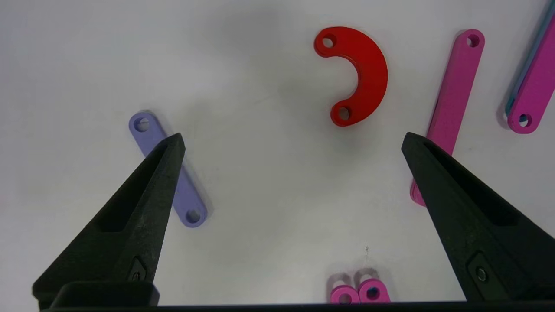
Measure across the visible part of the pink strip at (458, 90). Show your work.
Physical span: about 2.0 cm
Endpoints: (441, 85), (469, 94)
Span in the image = sqrt((469 - 441)^2 + (94 - 85)^2) = 29 px
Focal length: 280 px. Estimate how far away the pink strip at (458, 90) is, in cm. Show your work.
Depth = focal length * physical span / span in the image = 280 * 2.0 / 29 = 19.3 cm
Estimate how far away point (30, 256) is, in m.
0.20
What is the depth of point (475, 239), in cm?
7.7
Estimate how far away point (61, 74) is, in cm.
19.6
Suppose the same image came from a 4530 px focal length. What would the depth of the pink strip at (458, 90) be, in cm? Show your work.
Depth = focal length * physical span / span in the image = 4530 * 2.0 / 29 = 312.4 cm
